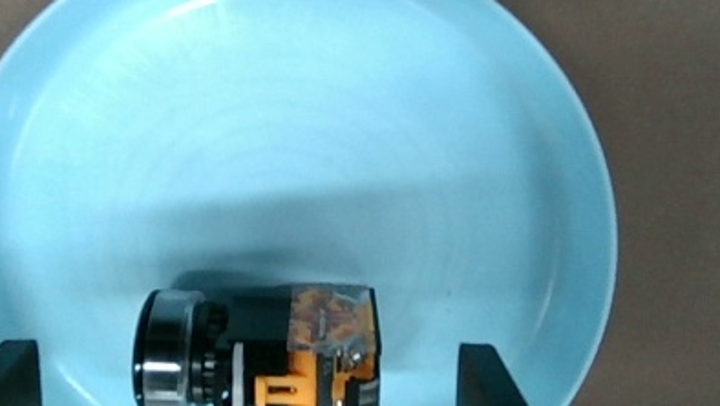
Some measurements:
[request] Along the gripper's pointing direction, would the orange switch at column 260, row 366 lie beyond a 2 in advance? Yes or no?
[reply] No.
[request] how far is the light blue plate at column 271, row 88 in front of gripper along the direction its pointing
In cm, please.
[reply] Approximately 3.8 cm.
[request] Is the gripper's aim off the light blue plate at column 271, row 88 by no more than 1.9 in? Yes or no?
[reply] No.
